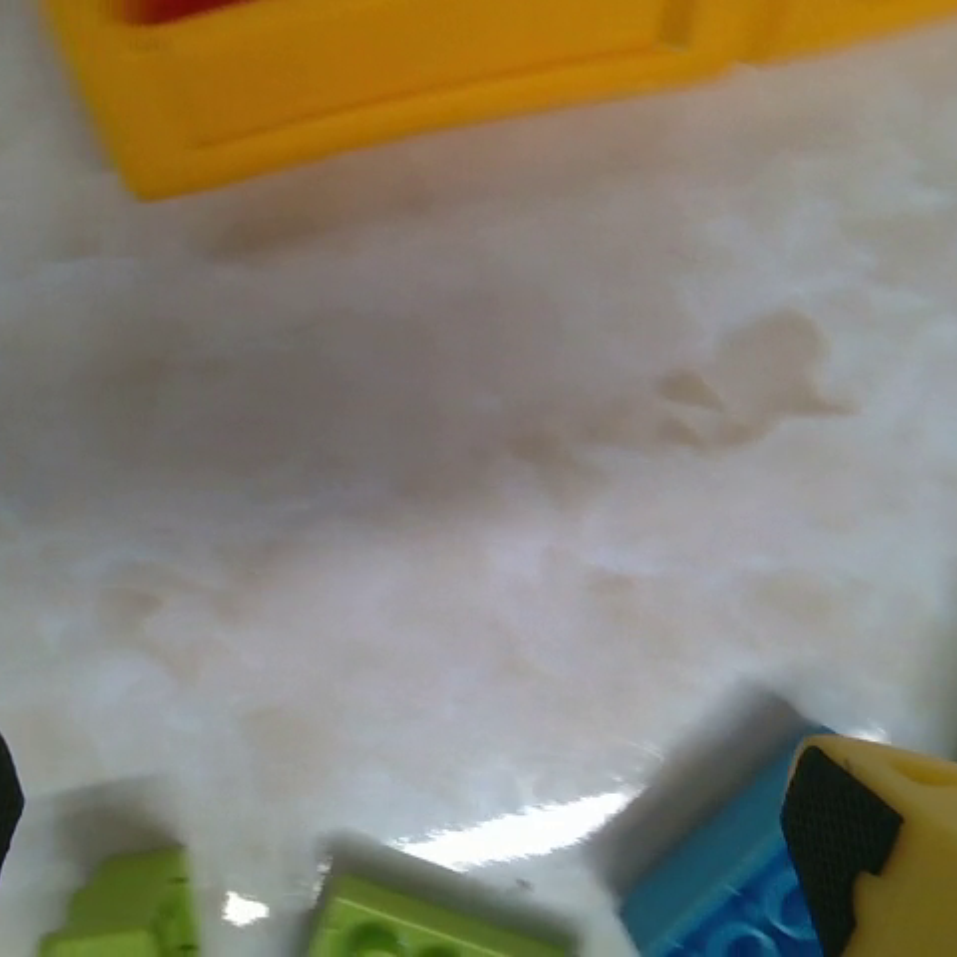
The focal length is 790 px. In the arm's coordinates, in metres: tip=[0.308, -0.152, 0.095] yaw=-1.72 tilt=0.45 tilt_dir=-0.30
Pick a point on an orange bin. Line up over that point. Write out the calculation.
Orange bin: at (405, 82)
Spot straight below the gripper: (369, 634)
Error right in the picture: about 0.004 m
Error up in the picture: about 0.106 m
Picture right, in the arm's axes = (cos(yaw), sin(yaw)) = (cos(-1.72), sin(-1.72)) = (-0.149, -0.989)
Picture up, in the arm's axes = (-sin(yaw), cos(yaw)) = (0.989, -0.149)
Move = error right * picture right + error up * picture up = 0.004 * (-0.149, -0.989) + 0.106 * (0.989, -0.149) = (0.104, -0.020) m
Target = tip + move = (0.308, -0.152) + (0.104, -0.020) = (0.412, -0.172) m
Length of the move = sqrt(0.104^2 + (-0.020)^2) = 0.106 m
Already lined up (within 0.02 m)? 0.106 >= 0.02, so no
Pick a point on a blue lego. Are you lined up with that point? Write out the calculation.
Blue lego: at (724, 878)
Spot straight below the gripper: (369, 634)
Error right in the picture: about 0.074 m
Error up in the picture: about -0.049 m
Picture right, in the arm's axes = (cos(yaw), sin(yaw)) = (cos(-1.72), sin(-1.72)) = (-0.149, -0.989)
Picture up, in the arm's axes = (-sin(yaw), cos(yaw)) = (0.989, -0.149)
Move = error right * picture right + error up * picture up = 0.074 * (-0.149, -0.989) + (-0.049) * (0.989, -0.149) = (-0.059, -0.066) m
Target = tip + move = (0.308, -0.152) + (-0.059, -0.066) = (0.249, -0.218) m
Length of the move = sqrt((-0.059)^2 + (-0.066)^2) = 0.089 m
Lined up (within 0.02 m)? 0.089 >= 0.02, so no
